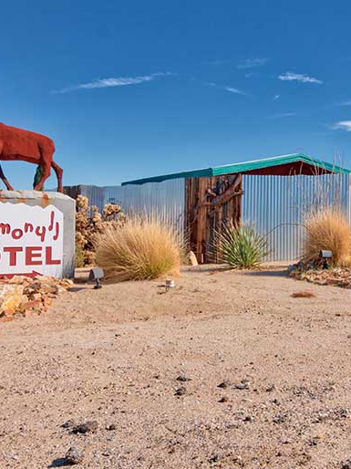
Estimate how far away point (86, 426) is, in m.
2.887
